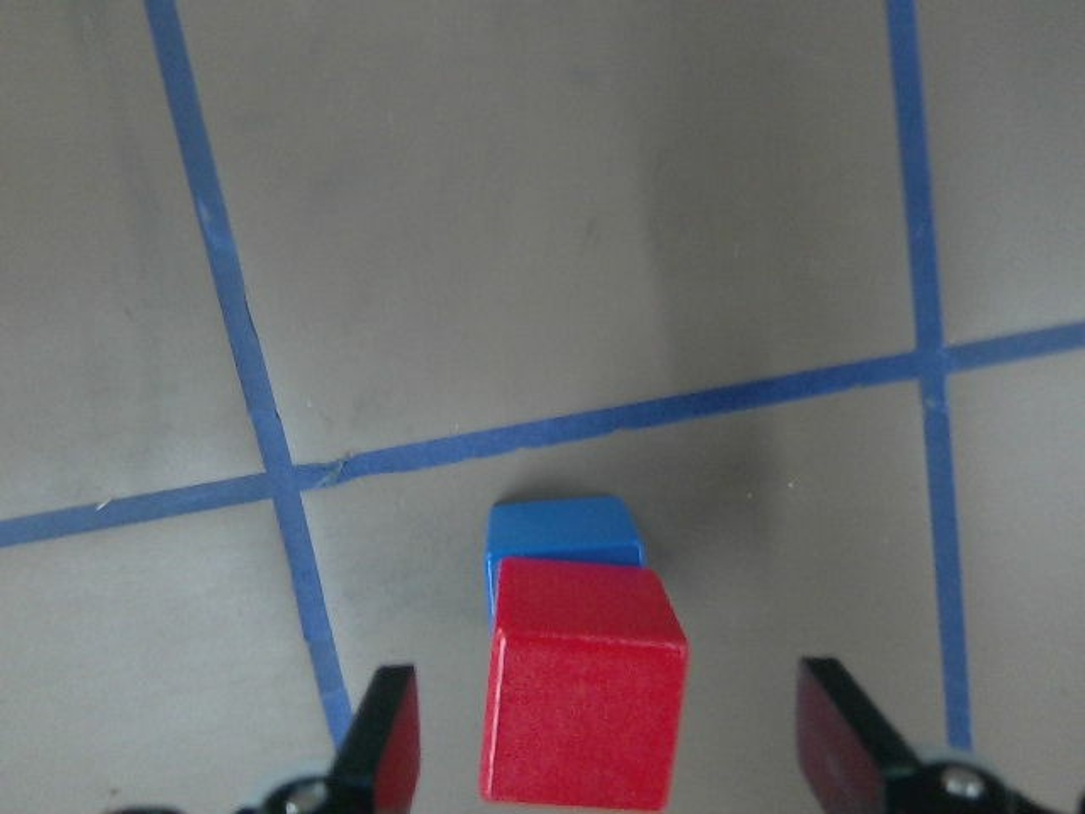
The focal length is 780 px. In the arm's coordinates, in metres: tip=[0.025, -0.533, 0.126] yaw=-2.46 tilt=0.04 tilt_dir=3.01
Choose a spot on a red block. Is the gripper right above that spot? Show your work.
Red block: at (589, 653)
Going straight down, the gripper lands at: (588, 612)
Offset right in the picture ≈ -0.001 m
Offset up in the picture ≈ -0.007 m
Picture right, in the arm's axes = (cos(yaw), sin(yaw)) = (cos(-2.46), sin(-2.46)) = (-0.777, -0.630)
Picture up, in the arm's axes = (-sin(yaw), cos(yaw)) = (0.630, -0.777)
Move = offset right × picture right + offset up × picture up = -0.001 × (-0.777, -0.630) + (-0.007) × (0.630, -0.777) = (-0.004, 0.006) m
New position = tip + move = (0.025, -0.533) + (-0.004, 0.006) = (0.021, -0.527) m
Length of the move = √((-0.004)² + 0.006²) = 0.007 m
Lined up (within 0.02 m)? 0.007 < 0.02, so yes
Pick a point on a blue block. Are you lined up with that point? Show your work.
Blue block: at (582, 529)
Going straight down, the gripper lands at: (588, 612)
Offset right in the picture ≈ 0.002 m
Offset up in the picture ≈ 0.007 m
Picture right, in the arm's axes = (cos(yaw), sin(yaw)) = (cos(-2.46), sin(-2.46)) = (-0.777, -0.630)
Picture up, in the arm's axes = (-sin(yaw), cos(yaw)) = (0.630, -0.777)
Move = offset right × picture right + offset up × picture up = 0.002 × (-0.777, -0.630) + 0.007 × (0.630, -0.777) = (0.003, -0.007) m
New position = tip + move = (0.025, -0.533) + (0.003, -0.007) = (0.028, -0.540) m
Length of the move = √(0.003² + (-0.007)²) = 0.008 m
Lined up (within 0.02 m)? 0.008 < 0.02, so yes
